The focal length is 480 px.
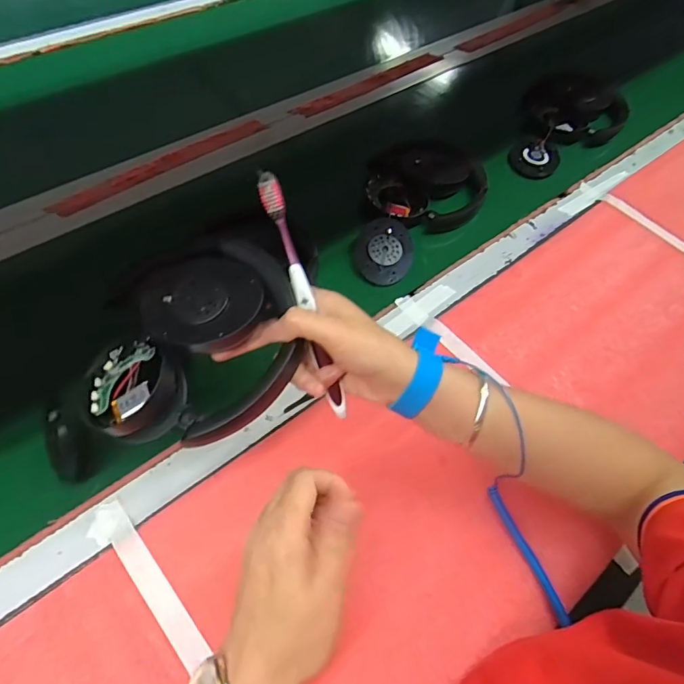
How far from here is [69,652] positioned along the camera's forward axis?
0.344m

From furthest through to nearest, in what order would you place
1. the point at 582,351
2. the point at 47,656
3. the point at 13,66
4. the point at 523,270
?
the point at 13,66
the point at 523,270
the point at 582,351
the point at 47,656

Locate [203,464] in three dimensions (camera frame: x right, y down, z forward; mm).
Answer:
(-124, 110, 431)

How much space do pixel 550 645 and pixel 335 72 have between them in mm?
849

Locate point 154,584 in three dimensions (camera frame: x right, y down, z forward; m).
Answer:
(-0.144, 0.187, 0.371)

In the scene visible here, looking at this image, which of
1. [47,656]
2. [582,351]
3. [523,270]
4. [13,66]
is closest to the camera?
[47,656]

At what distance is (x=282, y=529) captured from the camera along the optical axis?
27.2cm

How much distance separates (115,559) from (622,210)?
684 mm

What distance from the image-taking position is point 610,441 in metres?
0.362

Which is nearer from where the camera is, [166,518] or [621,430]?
[621,430]

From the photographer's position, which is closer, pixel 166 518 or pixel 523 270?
pixel 166 518

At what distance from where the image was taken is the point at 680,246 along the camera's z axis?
1.895 feet

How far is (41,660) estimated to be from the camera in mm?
340

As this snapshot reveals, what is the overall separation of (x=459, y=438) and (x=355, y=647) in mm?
174

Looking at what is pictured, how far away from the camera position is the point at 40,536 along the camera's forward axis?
39.2cm

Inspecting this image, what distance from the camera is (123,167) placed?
624 mm

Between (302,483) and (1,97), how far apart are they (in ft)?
2.480

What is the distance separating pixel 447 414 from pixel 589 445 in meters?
0.111

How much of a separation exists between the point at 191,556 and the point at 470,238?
51.0cm

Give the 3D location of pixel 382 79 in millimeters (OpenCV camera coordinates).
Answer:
(65, -423, 775)

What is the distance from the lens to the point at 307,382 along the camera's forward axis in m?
0.344

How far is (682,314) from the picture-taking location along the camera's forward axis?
538 mm

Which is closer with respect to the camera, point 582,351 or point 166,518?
point 166,518
